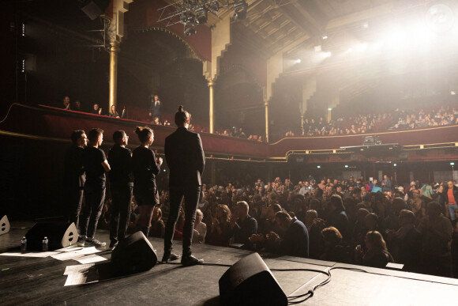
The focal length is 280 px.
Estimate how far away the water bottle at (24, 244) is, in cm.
335.0
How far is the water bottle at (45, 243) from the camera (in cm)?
339.6
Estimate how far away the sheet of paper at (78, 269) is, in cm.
273.4
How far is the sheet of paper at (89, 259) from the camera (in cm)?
305.0
